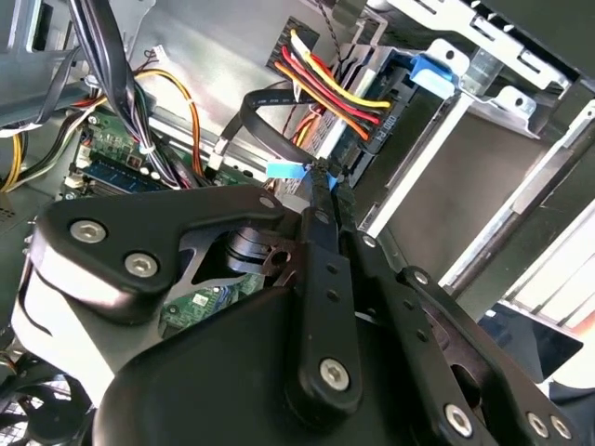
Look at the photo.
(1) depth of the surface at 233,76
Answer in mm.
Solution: Roughly 288 mm.
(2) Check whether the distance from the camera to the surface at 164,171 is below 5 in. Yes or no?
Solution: No.
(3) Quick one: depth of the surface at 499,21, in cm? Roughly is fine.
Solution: Roughly 12 cm.
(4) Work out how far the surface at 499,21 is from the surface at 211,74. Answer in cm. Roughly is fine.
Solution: Roughly 22 cm.
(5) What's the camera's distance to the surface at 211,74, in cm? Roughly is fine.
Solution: Roughly 29 cm.
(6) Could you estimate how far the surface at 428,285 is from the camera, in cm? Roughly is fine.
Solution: Roughly 12 cm.
